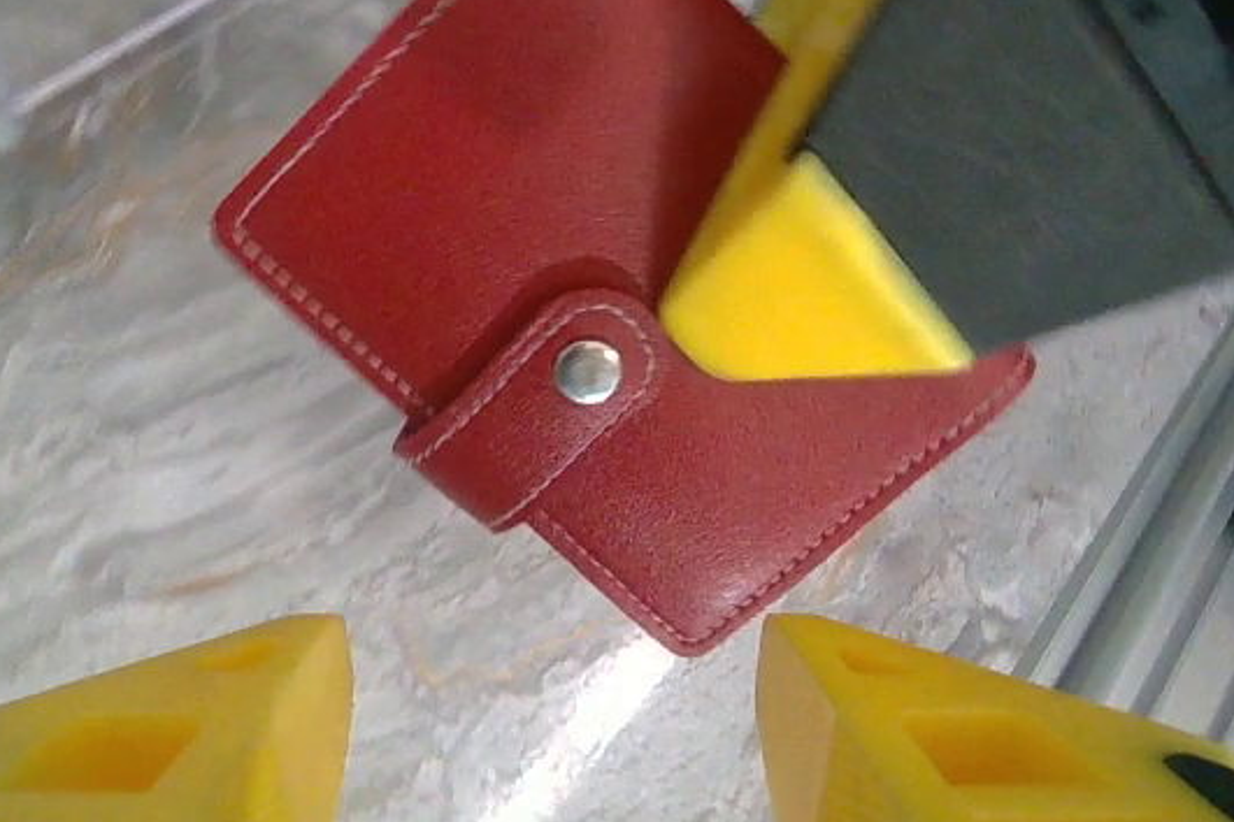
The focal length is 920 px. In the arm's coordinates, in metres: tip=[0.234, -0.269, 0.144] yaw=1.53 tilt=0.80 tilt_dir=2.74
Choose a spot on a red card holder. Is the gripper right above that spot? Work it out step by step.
Red card holder: pixel (486, 205)
Going straight down, the gripper lands at: (364, 625)
Gap right in the image ≈ -0.002 m
Gap up in the image ≈ 0.059 m
Image right, in the arm's axes = (cos(yaw), sin(yaw)) = (cos(1.53), sin(1.53)) = (0.041, 0.999)
Image up, in the arm's axes = (-sin(yaw), cos(yaw)) = (-0.999, 0.041)
Move = gap right × image right + gap up × image up = -0.002 × (0.041, 0.999) + 0.059 × (-0.999, 0.041) = (-0.059, 0.000) m
Goal = tip + move = (0.234, -0.269) + (-0.059, 0.000) = (0.175, -0.269) m
Distance to move = √((-0.059)² + 0.000²) = 0.059 m
Lined up (within 0.02 m)? 0.059 ≥ 0.02, so no
